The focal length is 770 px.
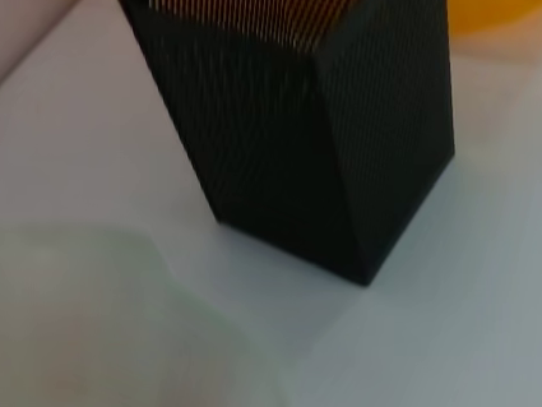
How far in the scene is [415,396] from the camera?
0.25 meters

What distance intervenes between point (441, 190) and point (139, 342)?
4.91 inches

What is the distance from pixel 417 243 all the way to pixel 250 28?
98 millimetres

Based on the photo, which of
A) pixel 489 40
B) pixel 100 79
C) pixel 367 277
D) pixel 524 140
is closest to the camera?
pixel 367 277

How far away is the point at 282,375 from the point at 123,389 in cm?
5.5

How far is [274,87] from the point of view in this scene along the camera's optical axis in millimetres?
212

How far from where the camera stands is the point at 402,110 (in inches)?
9.71

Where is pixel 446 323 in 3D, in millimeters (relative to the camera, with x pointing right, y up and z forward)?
(59, -40, 259)

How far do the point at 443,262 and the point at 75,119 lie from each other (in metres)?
0.19

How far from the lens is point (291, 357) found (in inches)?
10.38

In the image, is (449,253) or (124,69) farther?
(124,69)

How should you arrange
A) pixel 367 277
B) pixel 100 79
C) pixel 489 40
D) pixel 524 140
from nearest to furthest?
pixel 367 277
pixel 524 140
pixel 489 40
pixel 100 79

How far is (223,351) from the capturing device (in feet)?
0.89

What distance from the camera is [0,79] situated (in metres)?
0.41

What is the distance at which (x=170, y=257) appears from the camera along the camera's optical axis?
30.3 centimetres

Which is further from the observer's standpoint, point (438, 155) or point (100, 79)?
point (100, 79)

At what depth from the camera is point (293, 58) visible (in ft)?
0.65

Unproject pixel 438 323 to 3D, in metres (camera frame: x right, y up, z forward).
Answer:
(0.056, -0.040, 0.260)

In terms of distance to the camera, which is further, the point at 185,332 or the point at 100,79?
the point at 100,79

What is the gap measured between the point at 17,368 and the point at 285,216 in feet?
0.36

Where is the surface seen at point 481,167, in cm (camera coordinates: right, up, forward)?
(8.1, 1.4, 29.7)

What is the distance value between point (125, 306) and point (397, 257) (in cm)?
10.2

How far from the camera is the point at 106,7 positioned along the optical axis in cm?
42.3
